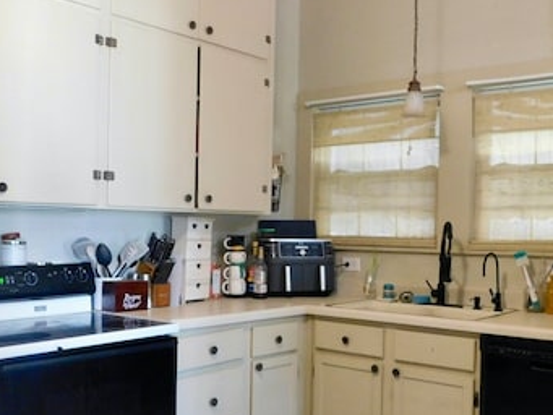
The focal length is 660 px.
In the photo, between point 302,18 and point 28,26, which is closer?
point 28,26

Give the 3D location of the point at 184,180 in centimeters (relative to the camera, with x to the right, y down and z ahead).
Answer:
(-43, -12, 322)

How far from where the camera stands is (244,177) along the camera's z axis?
3501mm

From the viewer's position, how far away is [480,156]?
3409 mm

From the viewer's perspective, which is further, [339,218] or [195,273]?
[339,218]

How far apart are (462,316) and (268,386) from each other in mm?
966

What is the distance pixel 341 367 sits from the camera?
10.4 feet

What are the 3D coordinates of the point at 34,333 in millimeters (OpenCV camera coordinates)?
(-835, 440, 2365)

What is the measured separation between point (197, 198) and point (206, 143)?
0.28 meters

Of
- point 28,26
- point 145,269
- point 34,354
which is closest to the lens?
point 34,354

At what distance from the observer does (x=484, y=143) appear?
3.40m

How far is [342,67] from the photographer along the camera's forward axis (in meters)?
4.04

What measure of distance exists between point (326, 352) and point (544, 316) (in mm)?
1040

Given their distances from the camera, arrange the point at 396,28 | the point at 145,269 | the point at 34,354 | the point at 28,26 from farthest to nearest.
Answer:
the point at 396,28 > the point at 145,269 > the point at 28,26 > the point at 34,354

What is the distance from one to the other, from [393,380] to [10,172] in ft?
5.96

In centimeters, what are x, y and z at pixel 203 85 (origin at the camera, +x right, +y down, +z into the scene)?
(-35, -59, 332)

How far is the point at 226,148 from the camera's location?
3426 millimetres

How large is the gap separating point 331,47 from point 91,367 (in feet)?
8.29

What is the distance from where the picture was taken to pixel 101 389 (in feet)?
7.77

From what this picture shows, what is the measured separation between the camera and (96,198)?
287 centimetres

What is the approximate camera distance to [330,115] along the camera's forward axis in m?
4.08

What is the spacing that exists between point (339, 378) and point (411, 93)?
4.65 feet

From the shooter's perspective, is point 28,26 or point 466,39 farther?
point 466,39
